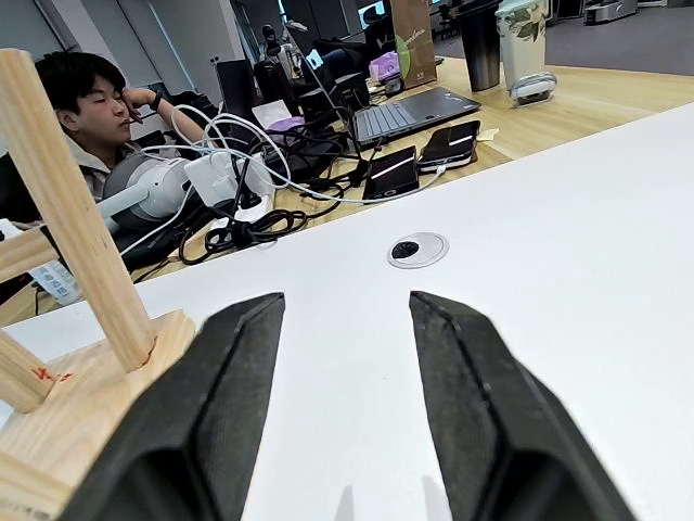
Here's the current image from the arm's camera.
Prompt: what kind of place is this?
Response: an office or lab workspace

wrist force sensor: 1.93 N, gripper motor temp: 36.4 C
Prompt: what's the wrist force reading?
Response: The wrist force sensor reads 1.93 N.

Prompt: How far from the camera would you say the spot at pixel [286, 79] is?
Response: ~99.5 centimetres

Prompt: How much depth separates the spot at pixel [414, 495] from the leg located at [72, 206]?
Response: ~5.6 centimetres

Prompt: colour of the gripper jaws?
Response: black

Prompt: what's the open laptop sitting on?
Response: The laptop is on the wooden desk behind the white table.

Prompt: I need to know: is the spot at pixel [534, 201] nearer the camera than the spot at pixel [315, 434] is? (Y/N)
Response: N

